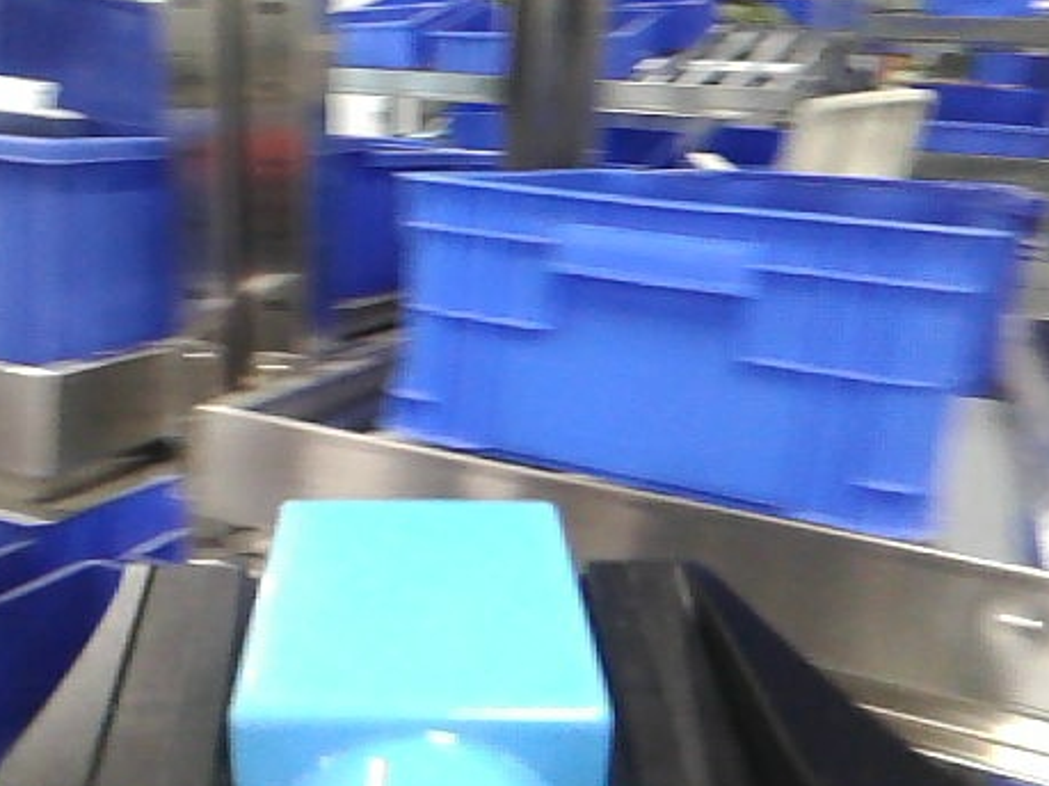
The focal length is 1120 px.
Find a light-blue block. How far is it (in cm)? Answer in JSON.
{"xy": [414, 709], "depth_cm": 8.8}
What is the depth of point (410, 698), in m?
0.09
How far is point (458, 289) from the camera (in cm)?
66.4
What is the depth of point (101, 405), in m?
0.77
